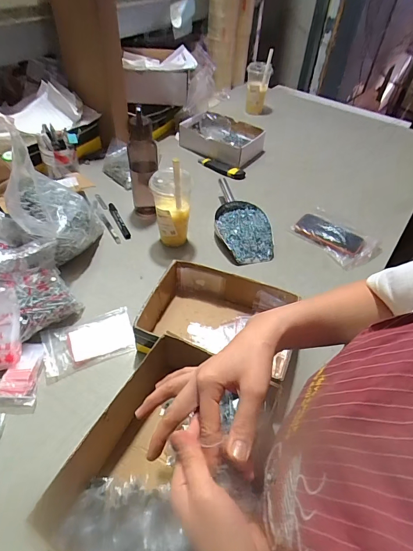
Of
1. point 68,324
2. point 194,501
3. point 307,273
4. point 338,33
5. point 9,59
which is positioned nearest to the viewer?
point 194,501

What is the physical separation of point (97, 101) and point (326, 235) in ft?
2.953

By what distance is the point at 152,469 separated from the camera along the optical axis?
452mm

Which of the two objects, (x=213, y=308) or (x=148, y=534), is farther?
(x=213, y=308)

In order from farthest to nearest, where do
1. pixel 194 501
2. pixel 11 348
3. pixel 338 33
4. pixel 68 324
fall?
1. pixel 338 33
2. pixel 68 324
3. pixel 11 348
4. pixel 194 501

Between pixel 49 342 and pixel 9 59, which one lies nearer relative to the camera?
pixel 49 342

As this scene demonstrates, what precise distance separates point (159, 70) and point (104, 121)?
0.234m

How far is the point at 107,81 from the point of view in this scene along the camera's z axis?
1060 mm

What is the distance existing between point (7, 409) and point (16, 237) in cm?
36.1

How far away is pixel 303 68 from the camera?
2.231 metres

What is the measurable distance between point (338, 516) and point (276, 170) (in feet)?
3.371

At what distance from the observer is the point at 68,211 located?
66.2 cm

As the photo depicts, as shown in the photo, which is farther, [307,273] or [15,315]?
[307,273]

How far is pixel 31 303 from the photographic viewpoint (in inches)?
22.63

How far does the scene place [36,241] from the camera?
2.094 ft

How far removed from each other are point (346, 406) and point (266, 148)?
39.51 inches

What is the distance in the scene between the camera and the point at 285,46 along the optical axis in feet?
6.406

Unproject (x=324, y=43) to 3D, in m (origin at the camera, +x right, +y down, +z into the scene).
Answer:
(0.753, -1.472, 2.161)

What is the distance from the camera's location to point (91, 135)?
0.988 meters

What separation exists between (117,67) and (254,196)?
554 millimetres

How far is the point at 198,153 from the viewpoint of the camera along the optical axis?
3.465 feet

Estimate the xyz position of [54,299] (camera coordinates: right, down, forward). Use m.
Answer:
(-0.266, 0.043, 0.591)

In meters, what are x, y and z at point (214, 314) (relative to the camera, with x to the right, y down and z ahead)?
(0.016, 0.075, 0.649)
